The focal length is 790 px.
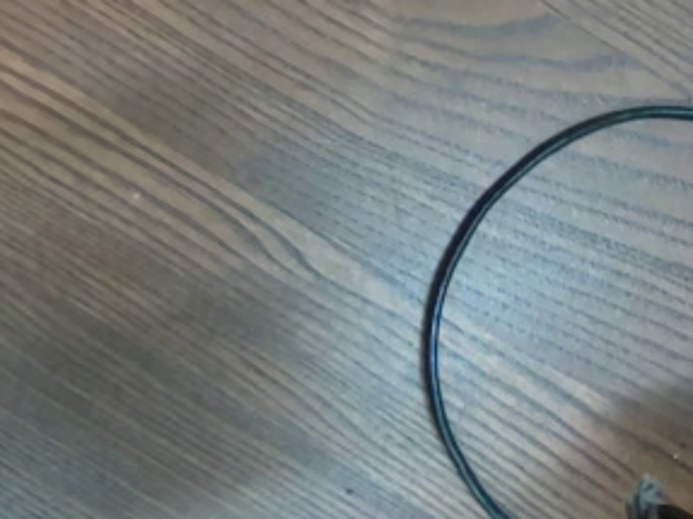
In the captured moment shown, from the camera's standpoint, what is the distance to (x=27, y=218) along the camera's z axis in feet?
0.951

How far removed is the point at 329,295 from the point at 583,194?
0.107 m

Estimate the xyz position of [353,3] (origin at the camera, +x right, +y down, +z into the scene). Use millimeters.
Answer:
(2, -99, 307)

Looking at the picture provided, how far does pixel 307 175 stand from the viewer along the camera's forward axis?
30.4 cm

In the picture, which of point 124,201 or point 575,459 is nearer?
point 124,201

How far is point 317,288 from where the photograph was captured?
304 mm

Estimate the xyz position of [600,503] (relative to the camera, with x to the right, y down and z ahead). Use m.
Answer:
(0.097, 0.095, 0.317)

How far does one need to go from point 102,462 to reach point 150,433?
0.022 meters

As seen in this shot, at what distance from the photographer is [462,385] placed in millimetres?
311

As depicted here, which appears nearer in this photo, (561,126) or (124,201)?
(124,201)

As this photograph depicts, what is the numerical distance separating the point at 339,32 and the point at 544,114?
0.283ft

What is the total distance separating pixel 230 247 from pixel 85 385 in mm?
77

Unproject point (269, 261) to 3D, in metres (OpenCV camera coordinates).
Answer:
(-0.030, 0.001, 0.302)

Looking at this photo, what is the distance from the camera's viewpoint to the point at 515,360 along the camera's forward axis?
314mm

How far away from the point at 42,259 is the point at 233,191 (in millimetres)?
78

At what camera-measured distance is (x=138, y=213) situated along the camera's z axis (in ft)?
0.969

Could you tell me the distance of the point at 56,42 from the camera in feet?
0.958

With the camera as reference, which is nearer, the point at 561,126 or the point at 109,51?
the point at 109,51

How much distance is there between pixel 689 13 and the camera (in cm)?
32.5

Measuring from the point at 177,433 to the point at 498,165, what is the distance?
0.162 metres

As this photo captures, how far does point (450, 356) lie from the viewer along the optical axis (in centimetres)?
31.0
